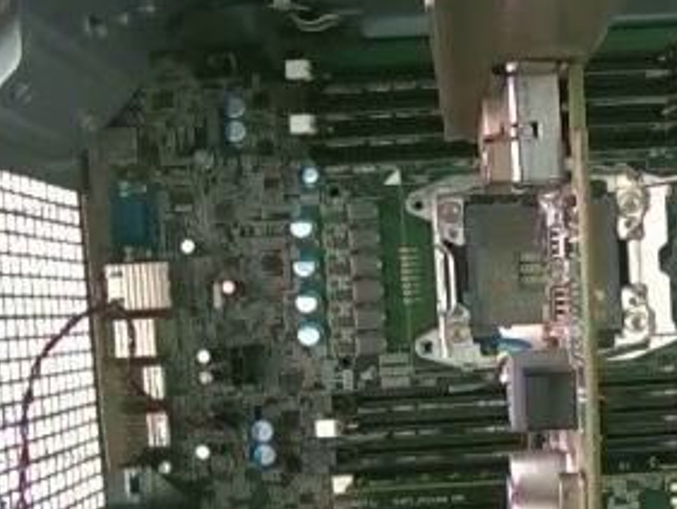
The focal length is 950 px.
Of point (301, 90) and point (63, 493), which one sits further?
point (301, 90)

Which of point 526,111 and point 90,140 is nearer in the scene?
point 526,111

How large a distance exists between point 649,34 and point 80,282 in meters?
0.227

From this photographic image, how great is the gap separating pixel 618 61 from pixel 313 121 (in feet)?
0.388

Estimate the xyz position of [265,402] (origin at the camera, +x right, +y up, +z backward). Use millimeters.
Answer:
(-28, -58, -376)

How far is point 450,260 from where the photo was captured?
1.201 ft

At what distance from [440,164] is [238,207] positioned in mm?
80

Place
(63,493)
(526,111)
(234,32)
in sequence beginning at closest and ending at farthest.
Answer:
(526,111)
(63,493)
(234,32)

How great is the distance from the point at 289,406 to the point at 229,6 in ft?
0.486

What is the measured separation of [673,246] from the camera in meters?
0.353

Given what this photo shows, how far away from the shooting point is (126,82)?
1.085ft

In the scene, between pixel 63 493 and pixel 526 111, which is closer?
pixel 526 111

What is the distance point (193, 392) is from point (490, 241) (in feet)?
0.425

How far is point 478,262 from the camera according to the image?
1.197 feet

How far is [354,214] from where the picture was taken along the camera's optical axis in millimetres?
372

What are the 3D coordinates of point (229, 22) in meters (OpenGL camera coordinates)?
(-0.037, 0.080, -0.353)

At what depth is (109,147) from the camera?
1.191 ft

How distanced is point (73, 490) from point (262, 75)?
0.554ft

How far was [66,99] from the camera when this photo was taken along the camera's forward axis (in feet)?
0.981

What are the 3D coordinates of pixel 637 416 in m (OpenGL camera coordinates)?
(0.116, -0.062, -0.351)

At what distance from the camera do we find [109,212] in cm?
37.5

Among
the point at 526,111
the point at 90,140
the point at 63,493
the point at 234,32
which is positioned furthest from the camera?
the point at 234,32

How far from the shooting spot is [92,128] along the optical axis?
327 mm
